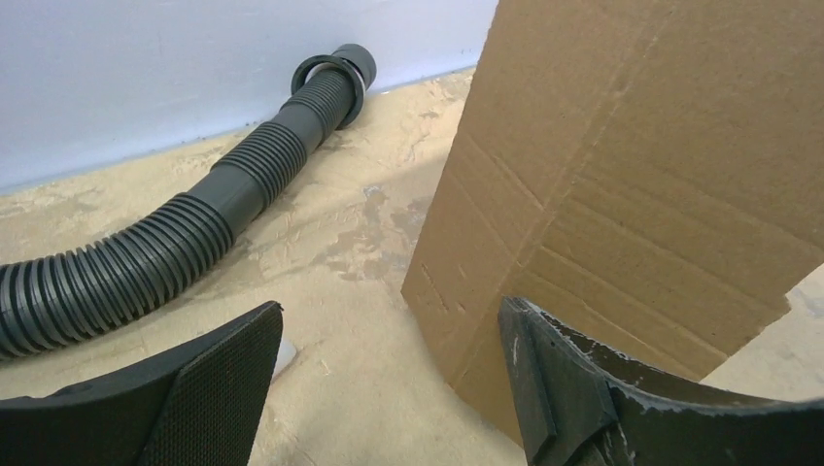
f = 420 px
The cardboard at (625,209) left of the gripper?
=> no
